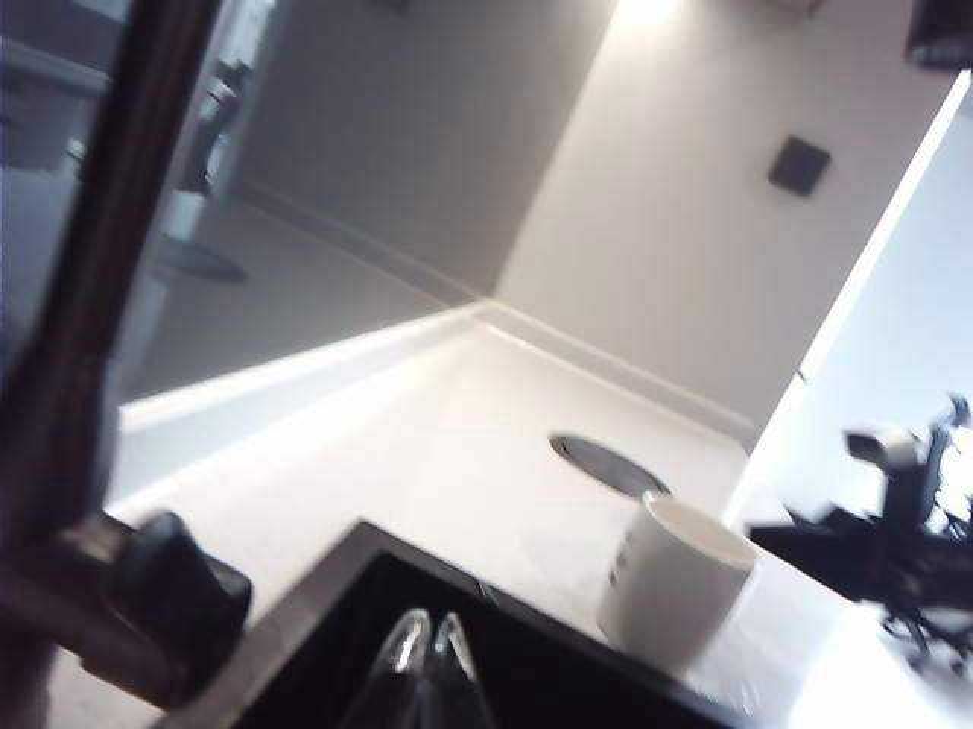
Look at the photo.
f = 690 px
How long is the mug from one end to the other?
4.6 inches
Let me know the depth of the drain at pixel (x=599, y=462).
33.2 inches
